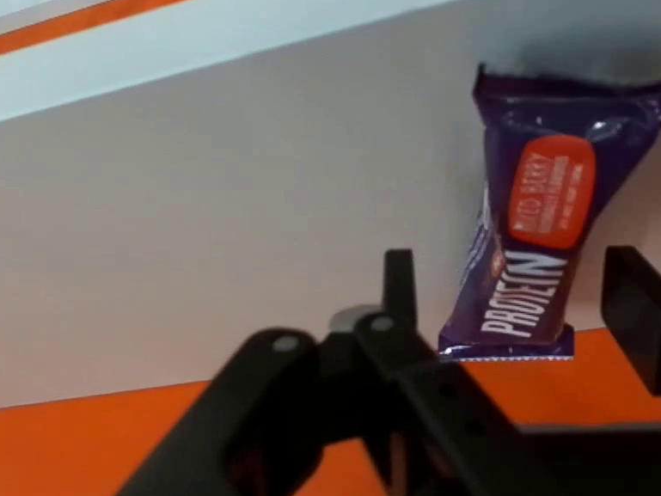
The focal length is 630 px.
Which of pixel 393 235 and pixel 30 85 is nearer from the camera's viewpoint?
pixel 30 85

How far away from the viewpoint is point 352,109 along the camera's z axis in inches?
5.92

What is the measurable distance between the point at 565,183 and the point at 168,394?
0.263 metres

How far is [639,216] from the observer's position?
0.614ft

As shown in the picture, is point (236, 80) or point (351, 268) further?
point (351, 268)

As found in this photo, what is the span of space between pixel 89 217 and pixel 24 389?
193mm

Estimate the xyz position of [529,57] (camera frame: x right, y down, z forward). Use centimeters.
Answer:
(4.4, -4.2, 13.3)

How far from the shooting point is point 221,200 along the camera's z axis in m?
0.186

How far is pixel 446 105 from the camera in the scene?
5.79 inches

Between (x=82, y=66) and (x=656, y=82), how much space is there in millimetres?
136

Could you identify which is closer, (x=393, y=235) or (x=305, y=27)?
(x=305, y=27)

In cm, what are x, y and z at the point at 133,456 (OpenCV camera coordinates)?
(-9.8, 10.5, 33.6)

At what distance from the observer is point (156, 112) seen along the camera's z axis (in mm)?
155

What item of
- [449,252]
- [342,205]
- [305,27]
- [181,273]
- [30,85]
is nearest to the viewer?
[305,27]

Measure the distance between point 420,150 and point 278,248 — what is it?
0.067 metres

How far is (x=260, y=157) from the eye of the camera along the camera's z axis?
16.8 cm

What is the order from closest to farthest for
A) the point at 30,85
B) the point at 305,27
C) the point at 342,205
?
the point at 305,27 → the point at 30,85 → the point at 342,205

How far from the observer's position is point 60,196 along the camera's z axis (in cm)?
18.8

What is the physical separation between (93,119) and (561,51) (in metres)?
0.112

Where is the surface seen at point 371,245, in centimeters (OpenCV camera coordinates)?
(1.4, -0.1, 20.5)

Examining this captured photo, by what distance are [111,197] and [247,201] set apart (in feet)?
0.126

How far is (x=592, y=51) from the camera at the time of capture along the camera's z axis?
0.428 ft

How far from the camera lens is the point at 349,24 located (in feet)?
0.426
